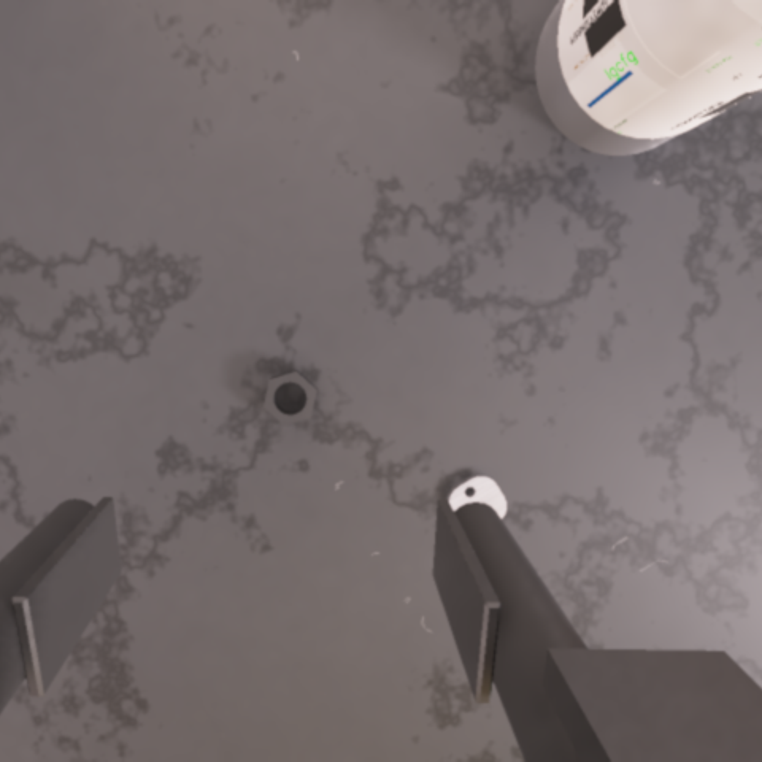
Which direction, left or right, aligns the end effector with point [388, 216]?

right

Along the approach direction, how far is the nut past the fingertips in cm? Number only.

7

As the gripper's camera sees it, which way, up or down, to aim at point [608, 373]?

up

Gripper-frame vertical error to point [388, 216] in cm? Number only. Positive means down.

-7

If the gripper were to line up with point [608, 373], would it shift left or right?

right

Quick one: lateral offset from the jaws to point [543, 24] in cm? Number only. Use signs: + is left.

-8

